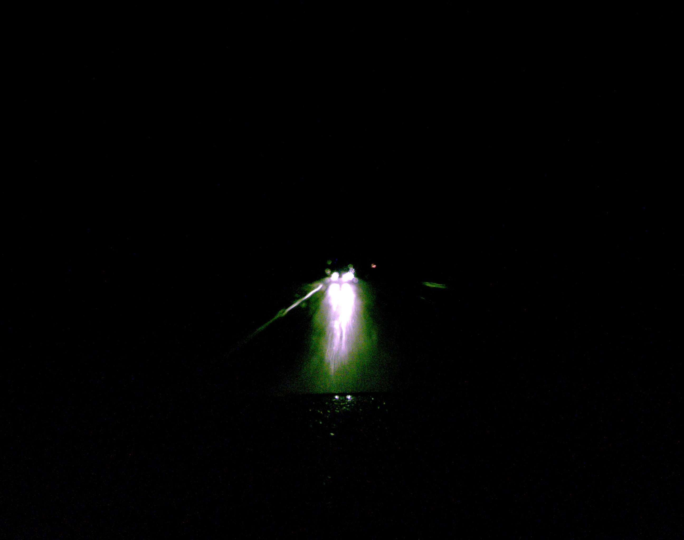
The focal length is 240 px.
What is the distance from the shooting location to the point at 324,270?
7832cm

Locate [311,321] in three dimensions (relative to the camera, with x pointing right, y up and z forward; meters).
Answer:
(-1.08, -1.64, 8.15)

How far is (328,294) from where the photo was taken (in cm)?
1665

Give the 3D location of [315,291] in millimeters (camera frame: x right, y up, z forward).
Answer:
(-2173, -1470, 18979)

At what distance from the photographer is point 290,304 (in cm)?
1039

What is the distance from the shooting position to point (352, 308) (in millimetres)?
10553

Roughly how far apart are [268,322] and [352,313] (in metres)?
3.11

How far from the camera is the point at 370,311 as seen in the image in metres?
9.45

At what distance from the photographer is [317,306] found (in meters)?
11.4

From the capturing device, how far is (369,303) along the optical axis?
1169 cm

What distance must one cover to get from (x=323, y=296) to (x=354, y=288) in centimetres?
603

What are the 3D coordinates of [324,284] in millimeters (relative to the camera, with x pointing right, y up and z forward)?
(-2236, -1386, 28547)

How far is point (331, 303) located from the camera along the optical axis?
40.0ft

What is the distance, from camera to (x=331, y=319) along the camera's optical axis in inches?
321
